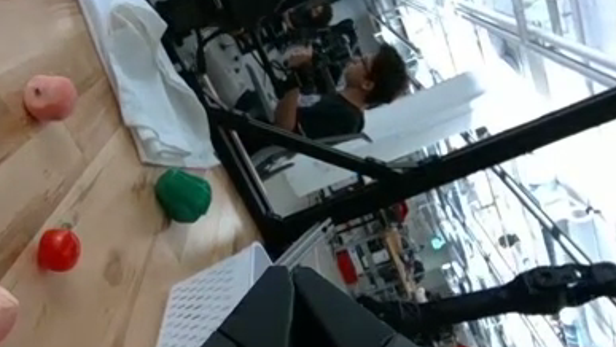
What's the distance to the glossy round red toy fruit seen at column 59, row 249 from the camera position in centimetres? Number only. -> 30.3
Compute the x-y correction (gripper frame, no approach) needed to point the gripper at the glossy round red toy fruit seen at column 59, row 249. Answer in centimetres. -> 12.4 to the left, 7.3 down
